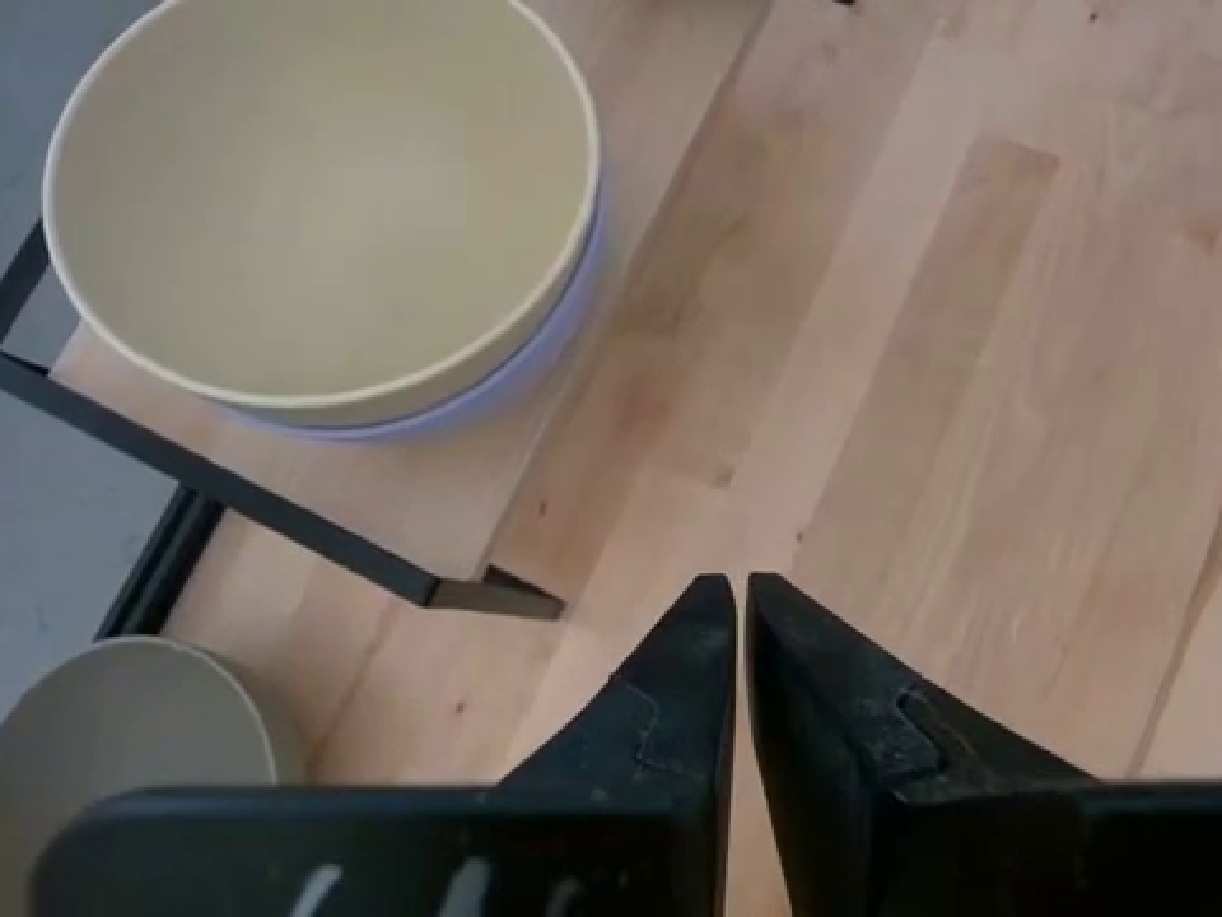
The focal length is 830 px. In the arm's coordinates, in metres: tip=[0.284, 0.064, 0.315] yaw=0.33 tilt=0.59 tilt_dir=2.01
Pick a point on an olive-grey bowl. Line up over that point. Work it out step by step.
Olive-grey bowl: pixel (110, 762)
Spot straight below the gripper: (746, 653)
Offset right in the image ~ -0.321 m
Offset up in the image ~ -0.054 m
Image right, in the arm's axes = (cos(yaw), sin(yaw)) = (cos(0.33), sin(0.33)) = (0.946, 0.324)
Image up, in the arm's axes = (-sin(yaw), cos(yaw)) = (-0.324, 0.946)
Move = offset right * image right + offset up * image up = -0.321 * (0.946, 0.324) + (-0.054) * (-0.324, 0.946) = (-0.286, -0.155) m
Goal = tip + move = (0.284, 0.064) + (-0.286, -0.155) = (-0.002, -0.091) m
Distance to move = sqrt((-0.286)**2 + (-0.155)**2) = 0.325 m
Already lined up (within 0.02 m)? 0.325 >= 0.02, so no
